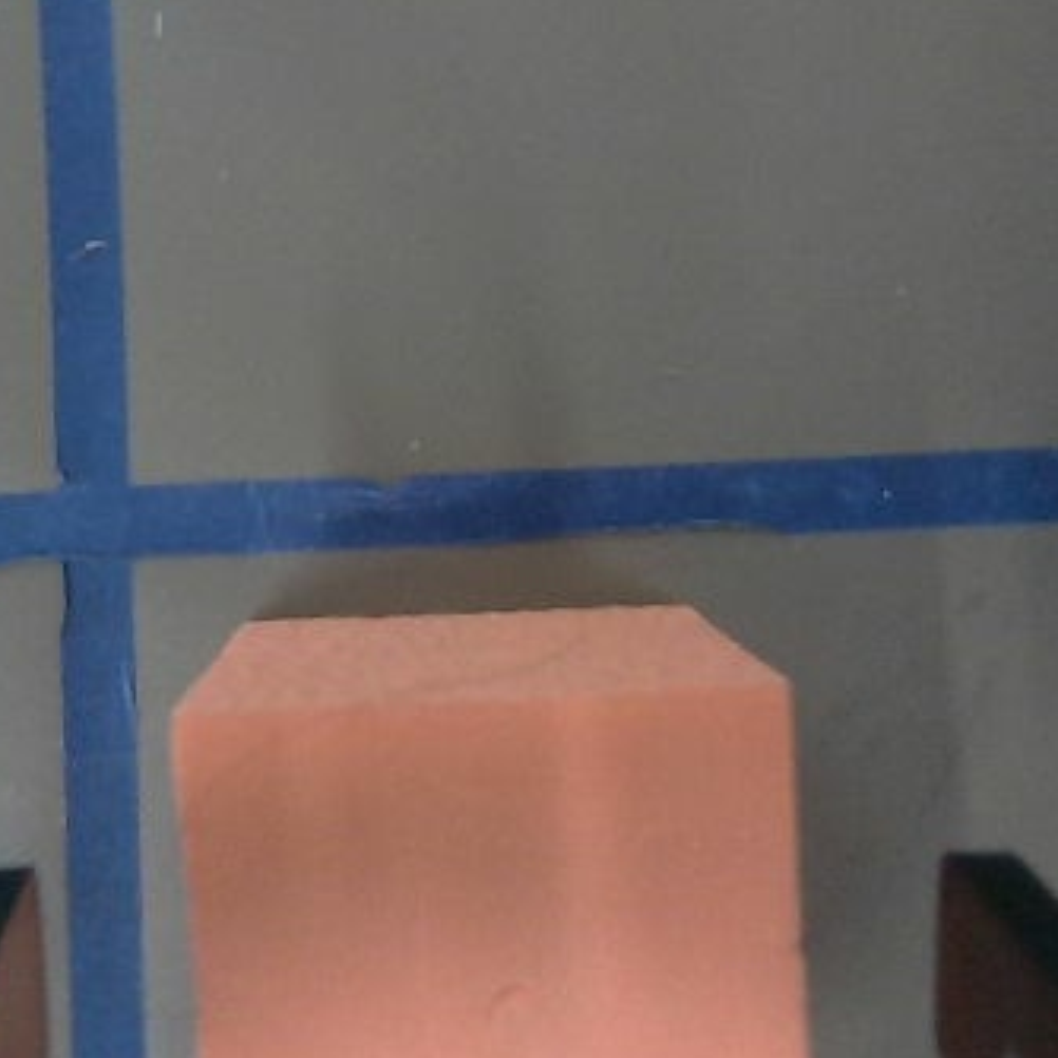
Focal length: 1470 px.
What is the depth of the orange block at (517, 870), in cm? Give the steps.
Physical size ≈ 5.6 cm
Edge pixels: (188, 882), (796, 861)
Size in the image = √((796 - 188)² + (882 - 861)²) = 608 px
Distance from the camera = focal length × physical size / size in the image = 1470 × 5.6 / 608 = 13.5 cm
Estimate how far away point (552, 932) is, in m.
0.135
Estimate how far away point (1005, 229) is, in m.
0.193
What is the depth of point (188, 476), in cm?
19.7
